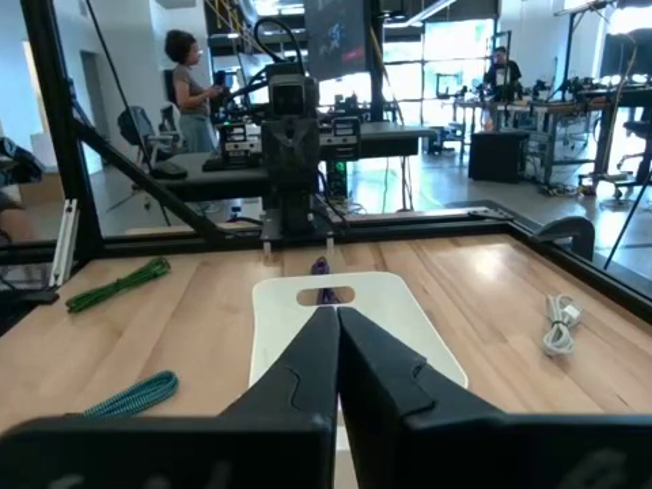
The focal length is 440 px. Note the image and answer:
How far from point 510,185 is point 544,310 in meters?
4.614

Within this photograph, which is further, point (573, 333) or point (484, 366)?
point (573, 333)

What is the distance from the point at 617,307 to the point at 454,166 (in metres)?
5.091

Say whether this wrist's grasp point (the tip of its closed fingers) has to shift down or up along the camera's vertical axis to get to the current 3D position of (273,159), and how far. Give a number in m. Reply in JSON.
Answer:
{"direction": "up", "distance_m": 0.130}

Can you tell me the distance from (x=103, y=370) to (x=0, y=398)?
92 mm

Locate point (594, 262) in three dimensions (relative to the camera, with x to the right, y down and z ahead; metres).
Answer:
(0.381, 0.026, 0.646)

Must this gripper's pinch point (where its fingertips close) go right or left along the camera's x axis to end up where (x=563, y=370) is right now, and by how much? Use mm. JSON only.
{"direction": "right", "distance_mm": 219}

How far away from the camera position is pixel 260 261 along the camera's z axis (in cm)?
72.3

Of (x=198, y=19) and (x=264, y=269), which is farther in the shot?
(x=198, y=19)

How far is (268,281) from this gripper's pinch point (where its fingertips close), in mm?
323

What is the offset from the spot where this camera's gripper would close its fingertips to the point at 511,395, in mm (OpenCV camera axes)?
(157, 112, 278)

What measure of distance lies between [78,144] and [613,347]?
805 mm

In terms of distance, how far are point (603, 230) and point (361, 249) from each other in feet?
10.562

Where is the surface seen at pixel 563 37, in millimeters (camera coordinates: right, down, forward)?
(2378, -2087, 4542)

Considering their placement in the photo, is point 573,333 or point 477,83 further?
point 477,83

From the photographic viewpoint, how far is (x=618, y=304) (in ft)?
1.804

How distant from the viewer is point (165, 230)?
843mm

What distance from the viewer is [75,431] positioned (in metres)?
0.032

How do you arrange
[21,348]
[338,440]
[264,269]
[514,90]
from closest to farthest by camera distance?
[338,440] → [21,348] → [264,269] → [514,90]

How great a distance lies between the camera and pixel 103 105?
5005 millimetres

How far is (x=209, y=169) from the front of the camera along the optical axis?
120.7 centimetres

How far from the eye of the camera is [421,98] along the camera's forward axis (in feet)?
16.237

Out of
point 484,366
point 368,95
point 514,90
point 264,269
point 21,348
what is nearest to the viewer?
point 484,366

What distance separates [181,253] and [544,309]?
57.4 cm

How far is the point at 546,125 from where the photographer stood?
14.960 ft

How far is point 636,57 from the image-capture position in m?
3.978

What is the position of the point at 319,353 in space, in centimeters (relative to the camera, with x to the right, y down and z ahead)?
(-0.1, 1.9, 7.7)
